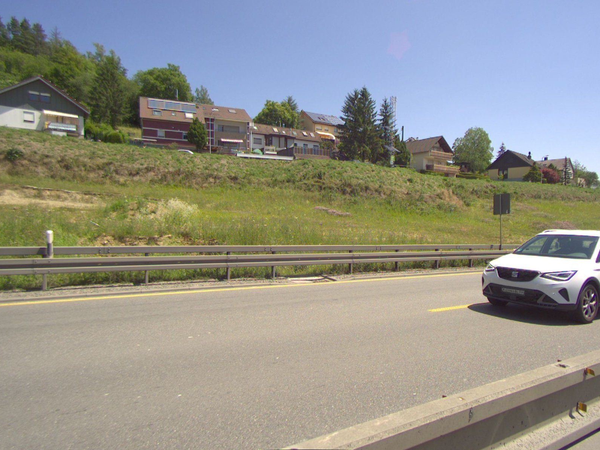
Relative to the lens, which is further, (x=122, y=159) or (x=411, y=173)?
(x=411, y=173)

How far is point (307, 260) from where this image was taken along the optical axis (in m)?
10.7

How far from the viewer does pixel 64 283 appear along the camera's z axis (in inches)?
323

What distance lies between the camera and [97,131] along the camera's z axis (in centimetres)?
5286

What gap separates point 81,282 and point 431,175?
52340mm

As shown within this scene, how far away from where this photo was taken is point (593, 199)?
224 ft

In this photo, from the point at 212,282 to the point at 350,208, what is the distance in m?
29.0

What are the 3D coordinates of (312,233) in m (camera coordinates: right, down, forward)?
(0.58, 0.37, 16.17)

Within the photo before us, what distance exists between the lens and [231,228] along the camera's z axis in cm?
1464

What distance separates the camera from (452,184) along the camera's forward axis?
52.3 m

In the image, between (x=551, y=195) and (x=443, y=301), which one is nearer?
(x=443, y=301)

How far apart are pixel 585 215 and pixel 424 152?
33959mm

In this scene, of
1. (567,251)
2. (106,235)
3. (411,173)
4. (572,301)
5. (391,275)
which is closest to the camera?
(572,301)

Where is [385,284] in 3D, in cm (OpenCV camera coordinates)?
(218, 145, 933)

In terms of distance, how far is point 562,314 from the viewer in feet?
20.9

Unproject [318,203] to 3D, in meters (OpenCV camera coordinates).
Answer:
(1.93, -2.15, 37.67)

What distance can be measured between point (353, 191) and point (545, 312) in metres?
34.4

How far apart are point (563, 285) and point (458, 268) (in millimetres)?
6784

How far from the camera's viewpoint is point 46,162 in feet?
113

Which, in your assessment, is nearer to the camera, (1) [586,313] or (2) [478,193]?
(1) [586,313]

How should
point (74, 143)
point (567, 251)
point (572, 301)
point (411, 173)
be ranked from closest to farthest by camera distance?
1. point (572, 301)
2. point (567, 251)
3. point (74, 143)
4. point (411, 173)

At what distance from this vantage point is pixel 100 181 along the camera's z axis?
3517cm

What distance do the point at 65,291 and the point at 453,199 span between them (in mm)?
45620
